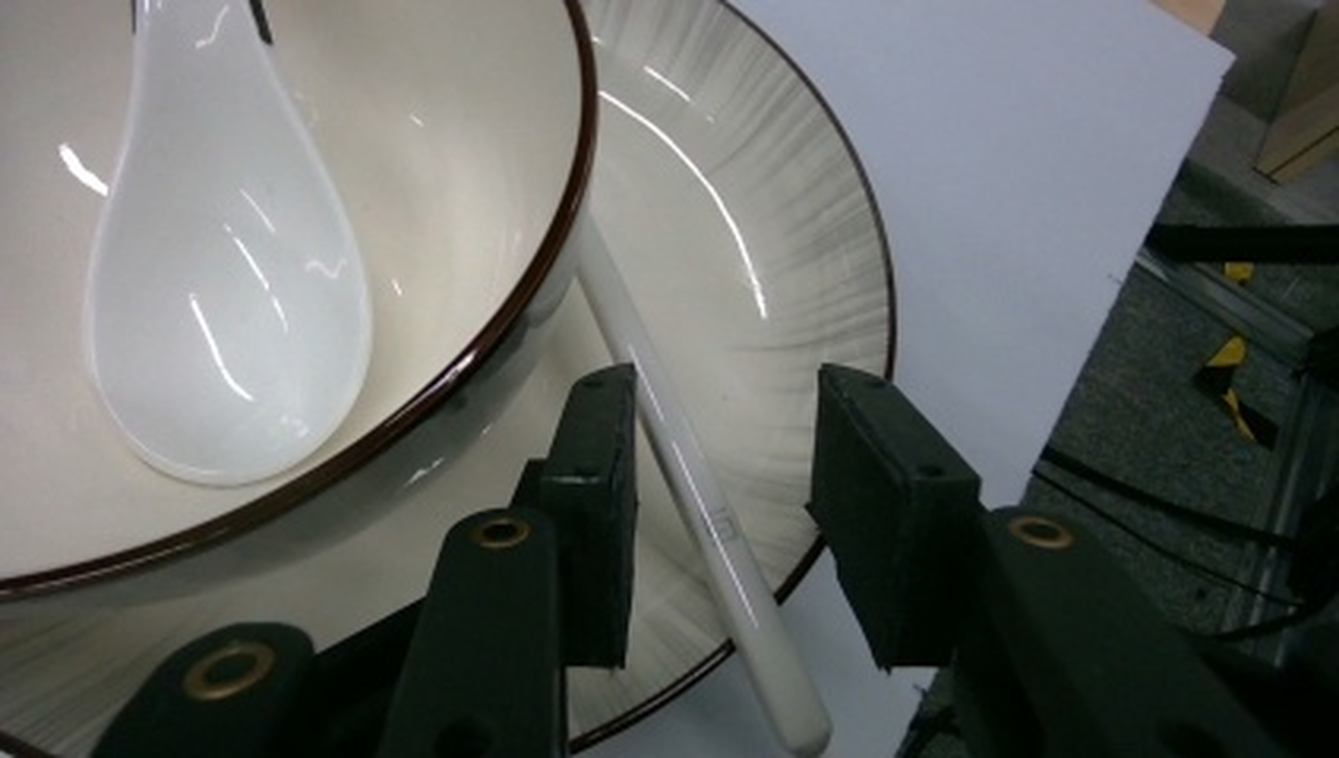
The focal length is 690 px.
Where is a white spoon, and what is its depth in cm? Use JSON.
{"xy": [225, 307], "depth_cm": 10.7}
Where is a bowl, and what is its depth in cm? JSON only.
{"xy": [424, 80], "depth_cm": 11.1}
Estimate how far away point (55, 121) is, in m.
0.107
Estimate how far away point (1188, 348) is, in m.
0.994
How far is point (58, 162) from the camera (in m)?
0.108
